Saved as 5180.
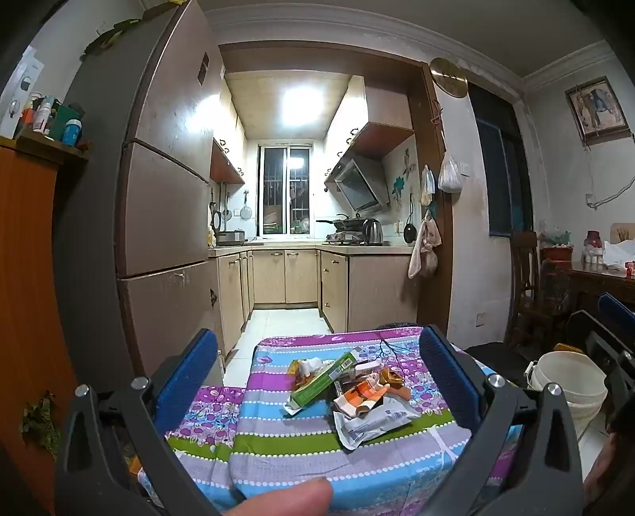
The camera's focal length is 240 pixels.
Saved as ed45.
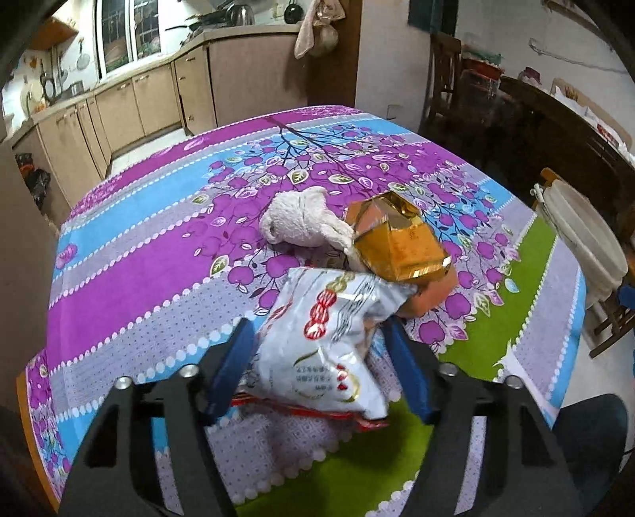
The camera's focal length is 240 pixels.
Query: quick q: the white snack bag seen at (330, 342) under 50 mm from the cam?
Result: no
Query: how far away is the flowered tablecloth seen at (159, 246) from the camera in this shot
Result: I'd estimate 178 mm.
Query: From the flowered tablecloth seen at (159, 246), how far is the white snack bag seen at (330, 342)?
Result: Just about 174 mm.
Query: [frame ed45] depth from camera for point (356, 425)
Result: It's 107 mm away.
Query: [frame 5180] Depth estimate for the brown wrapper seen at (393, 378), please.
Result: 413 mm, roughly.
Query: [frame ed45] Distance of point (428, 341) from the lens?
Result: The depth is 137 mm.
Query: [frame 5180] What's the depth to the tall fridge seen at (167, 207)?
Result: Roughly 625 mm from the viewpoint.
